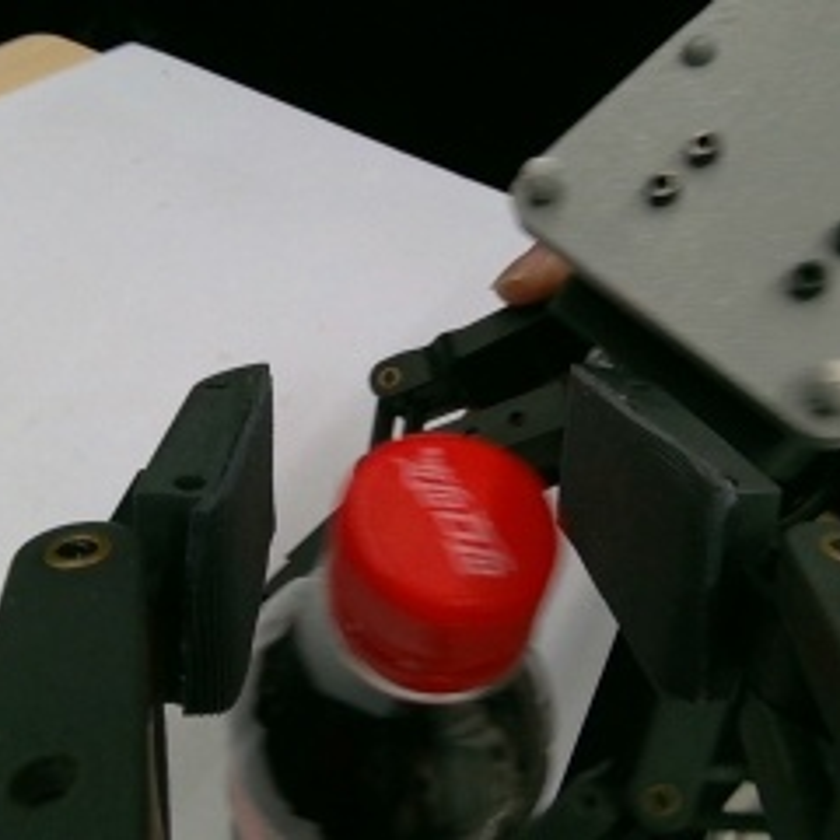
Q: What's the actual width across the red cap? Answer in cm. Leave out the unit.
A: 2.8
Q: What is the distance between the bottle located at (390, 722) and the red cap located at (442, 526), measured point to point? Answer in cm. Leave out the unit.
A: 3.4
